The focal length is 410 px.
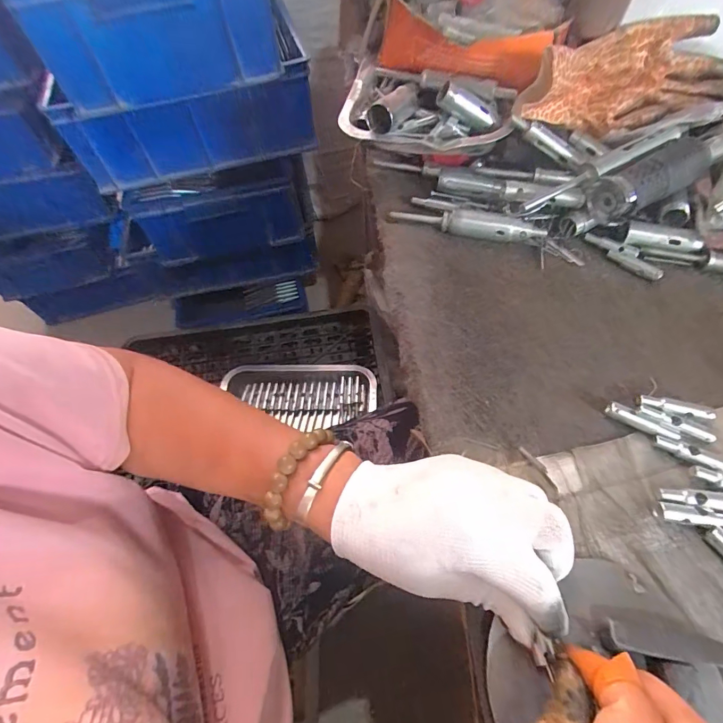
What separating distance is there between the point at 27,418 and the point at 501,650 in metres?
0.300

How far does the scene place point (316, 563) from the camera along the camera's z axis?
413mm

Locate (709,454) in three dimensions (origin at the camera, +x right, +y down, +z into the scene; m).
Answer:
(0.253, 0.067, 0.292)

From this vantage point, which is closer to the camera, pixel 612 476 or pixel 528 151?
pixel 612 476

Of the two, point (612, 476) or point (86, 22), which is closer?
point (612, 476)

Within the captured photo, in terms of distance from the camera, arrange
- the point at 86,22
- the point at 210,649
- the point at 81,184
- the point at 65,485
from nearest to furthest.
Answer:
the point at 65,485 → the point at 210,649 → the point at 86,22 → the point at 81,184

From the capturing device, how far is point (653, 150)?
1.287 ft

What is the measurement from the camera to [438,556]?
0.715 feet

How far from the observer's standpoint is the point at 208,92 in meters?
0.629

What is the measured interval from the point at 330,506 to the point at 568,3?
2.042 feet

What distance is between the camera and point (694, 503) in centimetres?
27.3

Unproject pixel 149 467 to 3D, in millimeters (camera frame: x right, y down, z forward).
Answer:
(-164, 83, 325)

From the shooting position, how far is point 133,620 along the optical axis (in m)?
0.244

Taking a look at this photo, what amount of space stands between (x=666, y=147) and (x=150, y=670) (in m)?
0.586

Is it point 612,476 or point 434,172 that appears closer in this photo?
point 612,476

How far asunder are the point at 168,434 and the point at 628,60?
1.802ft

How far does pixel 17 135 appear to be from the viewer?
2.711ft

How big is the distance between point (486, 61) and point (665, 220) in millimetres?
239

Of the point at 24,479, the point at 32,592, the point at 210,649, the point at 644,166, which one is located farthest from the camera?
the point at 644,166

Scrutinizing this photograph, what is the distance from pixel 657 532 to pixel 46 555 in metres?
0.367

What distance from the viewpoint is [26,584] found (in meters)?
0.206

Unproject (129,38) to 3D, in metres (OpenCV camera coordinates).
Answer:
(-0.308, -0.429, 0.566)

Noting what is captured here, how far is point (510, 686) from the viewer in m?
0.226
